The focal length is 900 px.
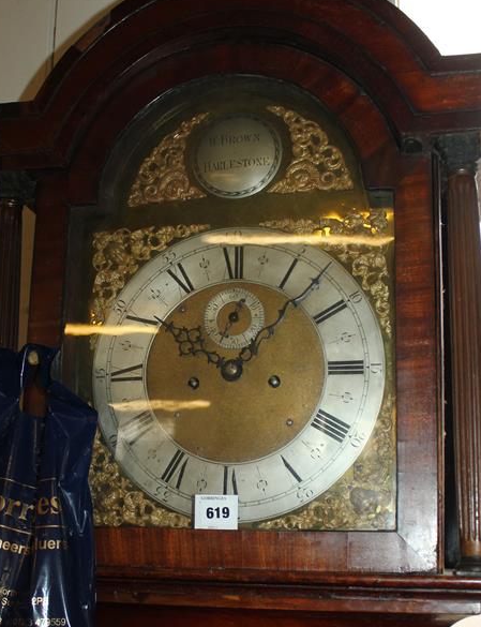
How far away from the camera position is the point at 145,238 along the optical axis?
4.19 feet

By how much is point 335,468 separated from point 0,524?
415 millimetres

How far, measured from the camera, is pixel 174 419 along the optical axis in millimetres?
1181

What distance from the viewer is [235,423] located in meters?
1.16

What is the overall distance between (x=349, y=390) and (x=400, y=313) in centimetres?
12

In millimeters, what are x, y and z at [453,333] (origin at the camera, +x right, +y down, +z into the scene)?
(264, 25, 1114)

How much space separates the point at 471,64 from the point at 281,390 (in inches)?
19.2

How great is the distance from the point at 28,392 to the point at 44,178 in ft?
1.05

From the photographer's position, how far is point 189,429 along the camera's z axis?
46.1 inches

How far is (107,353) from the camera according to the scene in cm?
123

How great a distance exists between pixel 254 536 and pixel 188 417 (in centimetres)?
18

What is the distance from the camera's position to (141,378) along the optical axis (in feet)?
3.96

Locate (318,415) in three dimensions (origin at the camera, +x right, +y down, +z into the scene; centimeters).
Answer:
(10, 13, 114)

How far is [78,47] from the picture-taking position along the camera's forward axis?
1296mm

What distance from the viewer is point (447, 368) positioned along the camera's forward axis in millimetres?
1141

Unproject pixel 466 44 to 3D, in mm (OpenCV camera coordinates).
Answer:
(429, -511, 1719)

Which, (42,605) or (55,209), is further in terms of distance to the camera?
(55,209)

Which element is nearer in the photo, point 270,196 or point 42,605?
point 42,605

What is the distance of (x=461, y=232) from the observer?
1.14 m

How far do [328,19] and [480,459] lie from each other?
2.02 feet
